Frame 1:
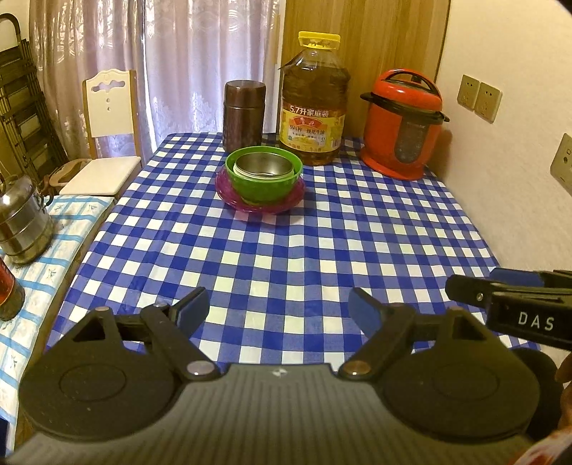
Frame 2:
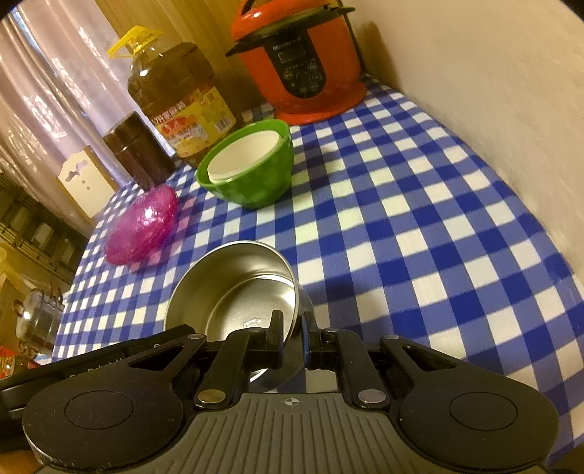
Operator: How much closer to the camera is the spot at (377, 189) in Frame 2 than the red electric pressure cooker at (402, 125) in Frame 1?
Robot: 9.9in
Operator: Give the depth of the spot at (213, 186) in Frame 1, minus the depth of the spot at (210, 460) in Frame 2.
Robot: 21.6in
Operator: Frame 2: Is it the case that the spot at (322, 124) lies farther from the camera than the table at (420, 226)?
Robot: Yes
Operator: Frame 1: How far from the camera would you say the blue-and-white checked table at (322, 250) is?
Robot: Around 18.3in
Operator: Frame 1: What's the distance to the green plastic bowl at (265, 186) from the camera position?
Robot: Around 18.0in
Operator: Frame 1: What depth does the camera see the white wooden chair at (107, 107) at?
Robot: Around 46.7in
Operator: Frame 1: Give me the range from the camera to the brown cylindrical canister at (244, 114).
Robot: Around 25.4in
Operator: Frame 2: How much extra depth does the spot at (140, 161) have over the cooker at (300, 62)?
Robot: Around 7.7in
